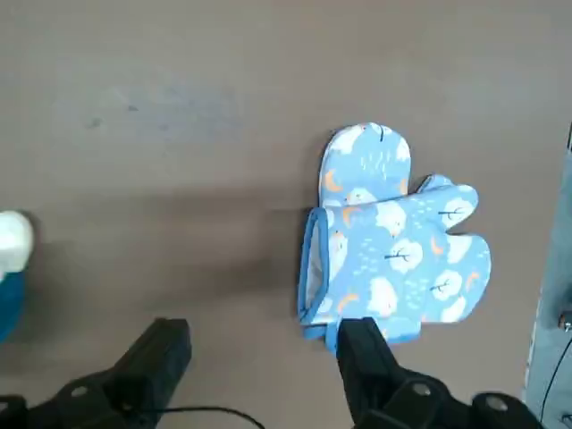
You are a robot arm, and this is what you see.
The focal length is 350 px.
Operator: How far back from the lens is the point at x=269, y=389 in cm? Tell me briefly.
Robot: From where the picture was taken, the point at x=269, y=389 is about 40.7 centimeters away.
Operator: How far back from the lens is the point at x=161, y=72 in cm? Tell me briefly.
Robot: From where the picture was taken, the point at x=161, y=72 is about 31.0 centimeters away.
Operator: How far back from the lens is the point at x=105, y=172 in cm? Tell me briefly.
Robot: From where the picture was taken, the point at x=105, y=172 is about 31.2 centimeters away.
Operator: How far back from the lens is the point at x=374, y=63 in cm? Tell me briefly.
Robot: From where the picture was taken, the point at x=374, y=63 is about 36.7 centimeters away.
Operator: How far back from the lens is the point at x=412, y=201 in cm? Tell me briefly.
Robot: From where the picture was taken, the point at x=412, y=201 is about 37.1 centimeters away.
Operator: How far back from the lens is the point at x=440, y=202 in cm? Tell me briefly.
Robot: From where the picture was taken, the point at x=440, y=202 is about 38.1 centimeters away.
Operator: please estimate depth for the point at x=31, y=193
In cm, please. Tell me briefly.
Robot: Seen from the camera, the point at x=31, y=193 lies at a depth of 29.8 centimeters.
